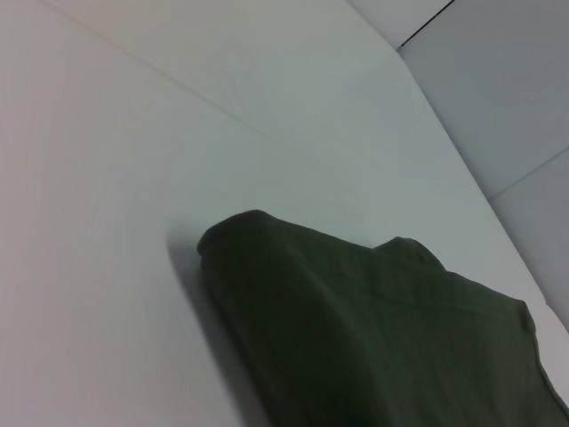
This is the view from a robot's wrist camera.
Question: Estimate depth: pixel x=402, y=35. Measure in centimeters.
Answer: 106.7 cm

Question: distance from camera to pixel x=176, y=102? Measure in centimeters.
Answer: 30.6 cm

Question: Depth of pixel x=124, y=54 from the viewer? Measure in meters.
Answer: 0.295 m

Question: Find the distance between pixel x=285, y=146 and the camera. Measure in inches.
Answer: 15.3 in

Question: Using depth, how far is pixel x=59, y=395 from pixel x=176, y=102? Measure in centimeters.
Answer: 19.0 cm

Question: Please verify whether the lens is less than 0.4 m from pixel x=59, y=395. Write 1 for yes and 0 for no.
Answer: 1

